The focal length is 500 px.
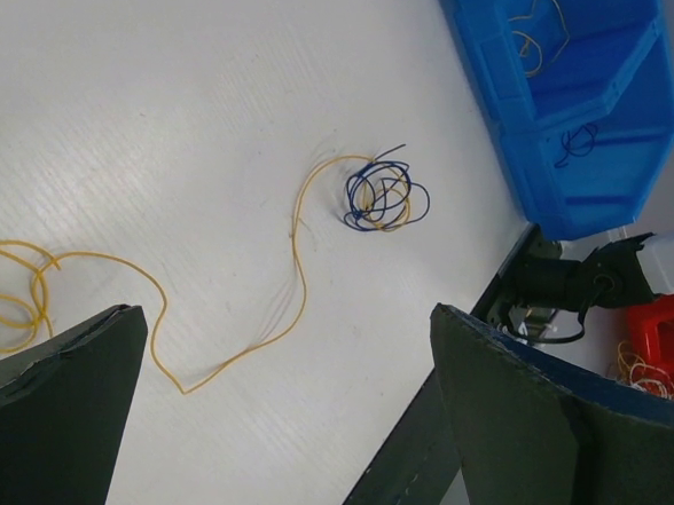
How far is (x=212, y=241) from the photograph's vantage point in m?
0.351

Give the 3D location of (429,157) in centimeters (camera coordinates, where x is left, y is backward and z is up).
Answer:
(-9.2, -51.4, 9.6)

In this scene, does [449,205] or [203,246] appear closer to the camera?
[203,246]

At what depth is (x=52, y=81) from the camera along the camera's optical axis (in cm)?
27.4

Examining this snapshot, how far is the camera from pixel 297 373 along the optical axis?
0.412 metres

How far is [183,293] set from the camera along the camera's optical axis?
0.338 m

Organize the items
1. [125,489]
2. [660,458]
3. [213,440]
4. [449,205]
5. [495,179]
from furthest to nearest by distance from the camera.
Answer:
[495,179], [449,205], [213,440], [125,489], [660,458]

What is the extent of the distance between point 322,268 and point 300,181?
7.6 centimetres

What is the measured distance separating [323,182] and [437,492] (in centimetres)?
37.4

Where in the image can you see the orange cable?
(305, 296)

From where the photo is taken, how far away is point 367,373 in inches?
18.48

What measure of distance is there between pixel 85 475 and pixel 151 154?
0.252 meters

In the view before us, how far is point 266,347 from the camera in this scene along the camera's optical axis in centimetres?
38.8

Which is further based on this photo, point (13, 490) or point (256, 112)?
point (256, 112)

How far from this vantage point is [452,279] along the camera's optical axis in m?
0.553

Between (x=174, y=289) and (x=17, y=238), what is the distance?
4.03 inches

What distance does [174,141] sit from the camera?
1.075 feet

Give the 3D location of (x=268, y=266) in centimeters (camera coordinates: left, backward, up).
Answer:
(5.4, -38.6, -1.1)
